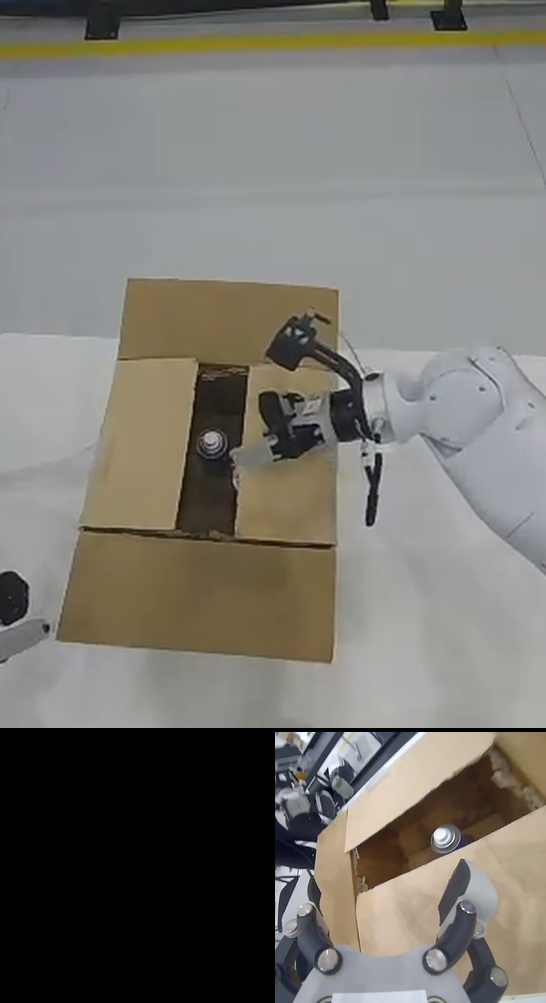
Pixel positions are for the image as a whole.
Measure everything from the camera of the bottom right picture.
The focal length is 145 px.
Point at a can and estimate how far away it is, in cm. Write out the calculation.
Position in the image: (446, 839)
Endpoints: (431, 846), (460, 832)
Span in pixels = √((460 - 431)² + (846 - 832)²) = 32 px
Actual span ≈ 5.5 cm
Distance = focal length × actual span / span in pixels = 145 × 5.5 / 32 = 24.9 cm
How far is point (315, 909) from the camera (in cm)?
7.8
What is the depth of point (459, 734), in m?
0.16
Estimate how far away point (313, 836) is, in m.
0.89
